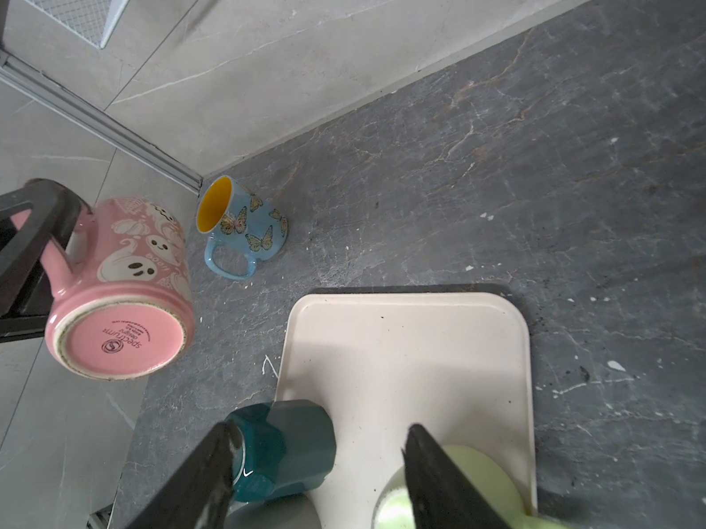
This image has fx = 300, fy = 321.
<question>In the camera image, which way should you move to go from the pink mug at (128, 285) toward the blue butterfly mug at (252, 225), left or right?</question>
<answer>Right.</answer>
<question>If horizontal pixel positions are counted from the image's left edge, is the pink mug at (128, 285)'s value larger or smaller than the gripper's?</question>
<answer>Smaller.</answer>
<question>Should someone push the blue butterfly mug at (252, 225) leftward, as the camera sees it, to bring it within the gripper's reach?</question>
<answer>No.</answer>
